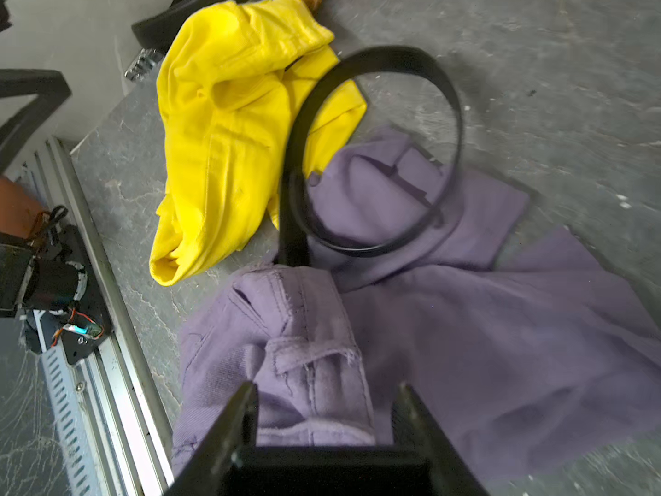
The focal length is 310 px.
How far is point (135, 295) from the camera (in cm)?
42.3
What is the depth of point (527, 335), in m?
0.246
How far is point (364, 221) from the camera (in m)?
0.339
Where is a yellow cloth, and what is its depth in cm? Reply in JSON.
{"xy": [230, 95], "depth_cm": 38.0}
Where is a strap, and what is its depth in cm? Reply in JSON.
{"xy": [411, 61], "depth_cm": 38.2}
